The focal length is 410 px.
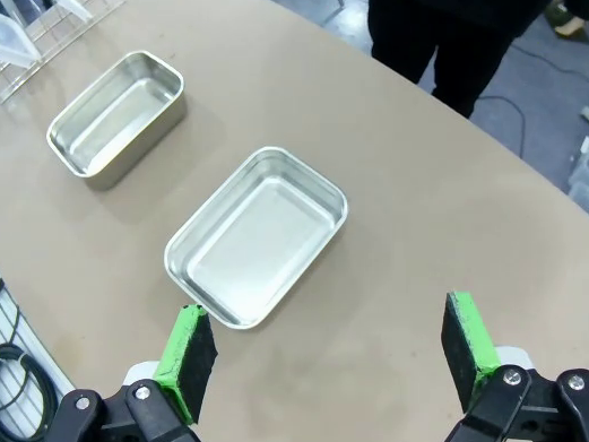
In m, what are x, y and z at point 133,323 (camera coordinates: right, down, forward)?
(-0.186, 0.118, 0.441)

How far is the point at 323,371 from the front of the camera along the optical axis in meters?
0.418

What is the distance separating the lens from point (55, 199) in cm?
50.1

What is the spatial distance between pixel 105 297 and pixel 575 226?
611 millimetres

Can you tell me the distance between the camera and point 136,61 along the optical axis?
0.519 meters

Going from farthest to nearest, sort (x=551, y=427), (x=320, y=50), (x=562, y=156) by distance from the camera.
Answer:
(x=562, y=156)
(x=320, y=50)
(x=551, y=427)

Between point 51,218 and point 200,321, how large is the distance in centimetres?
47.1

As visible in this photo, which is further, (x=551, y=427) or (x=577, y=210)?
(x=577, y=210)

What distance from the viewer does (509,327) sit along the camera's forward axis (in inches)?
16.71

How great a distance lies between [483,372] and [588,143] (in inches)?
73.39

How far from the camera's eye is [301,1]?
1849 millimetres

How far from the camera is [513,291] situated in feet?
1.442

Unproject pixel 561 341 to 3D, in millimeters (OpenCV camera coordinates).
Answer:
(323, 151, 413)

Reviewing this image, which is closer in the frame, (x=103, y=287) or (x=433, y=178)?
(x=103, y=287)

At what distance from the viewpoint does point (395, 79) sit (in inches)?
21.65

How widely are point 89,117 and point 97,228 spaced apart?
0.169m

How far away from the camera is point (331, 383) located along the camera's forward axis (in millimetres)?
413

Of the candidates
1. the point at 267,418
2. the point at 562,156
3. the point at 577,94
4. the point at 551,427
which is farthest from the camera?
the point at 577,94

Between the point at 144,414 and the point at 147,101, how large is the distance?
54.0 cm

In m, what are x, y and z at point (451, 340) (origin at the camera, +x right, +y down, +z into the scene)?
(0.050, 0.038, 0.121)

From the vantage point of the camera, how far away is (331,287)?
0.450m

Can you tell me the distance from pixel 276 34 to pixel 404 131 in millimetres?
253

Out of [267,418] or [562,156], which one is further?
[562,156]
